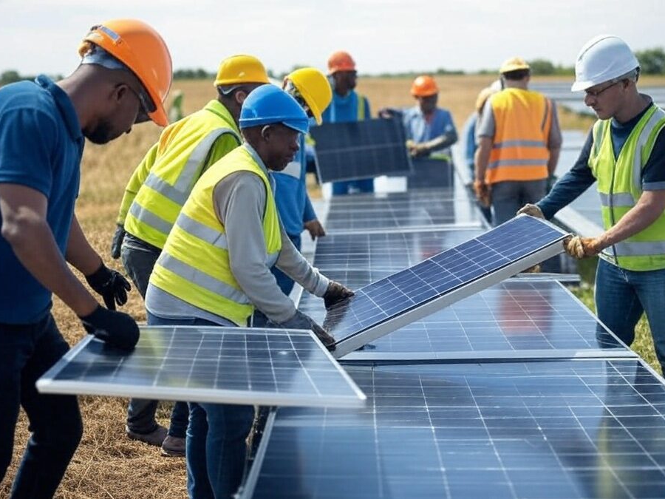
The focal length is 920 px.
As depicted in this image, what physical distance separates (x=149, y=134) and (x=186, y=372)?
2720 cm

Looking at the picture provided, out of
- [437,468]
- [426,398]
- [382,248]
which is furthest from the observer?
[382,248]

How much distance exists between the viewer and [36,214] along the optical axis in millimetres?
2783

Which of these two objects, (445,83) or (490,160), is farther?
(445,83)

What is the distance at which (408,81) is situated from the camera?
74.0 meters

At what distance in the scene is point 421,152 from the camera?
10.7 metres

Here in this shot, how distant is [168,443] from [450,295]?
2.03 m

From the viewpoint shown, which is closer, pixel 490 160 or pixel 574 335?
pixel 574 335

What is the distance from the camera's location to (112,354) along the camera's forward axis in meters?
2.89

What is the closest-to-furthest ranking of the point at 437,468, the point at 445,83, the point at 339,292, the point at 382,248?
1. the point at 437,468
2. the point at 339,292
3. the point at 382,248
4. the point at 445,83

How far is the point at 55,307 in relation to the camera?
795 cm

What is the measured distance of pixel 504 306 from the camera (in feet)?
17.1

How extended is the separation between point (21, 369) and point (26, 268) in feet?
1.54

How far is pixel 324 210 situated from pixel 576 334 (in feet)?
16.3

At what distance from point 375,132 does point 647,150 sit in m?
5.69

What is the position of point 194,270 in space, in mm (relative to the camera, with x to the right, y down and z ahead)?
(-542, 84, 3626)

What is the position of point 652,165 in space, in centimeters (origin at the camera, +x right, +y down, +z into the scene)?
(148, -39, 425)

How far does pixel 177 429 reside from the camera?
5072 mm

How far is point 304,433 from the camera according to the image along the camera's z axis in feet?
10.8

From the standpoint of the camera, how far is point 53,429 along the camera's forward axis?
339 cm

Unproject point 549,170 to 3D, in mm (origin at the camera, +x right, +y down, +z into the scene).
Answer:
(2001, -730, 8503)

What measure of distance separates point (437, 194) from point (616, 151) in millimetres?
5589

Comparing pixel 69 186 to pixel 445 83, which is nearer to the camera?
pixel 69 186
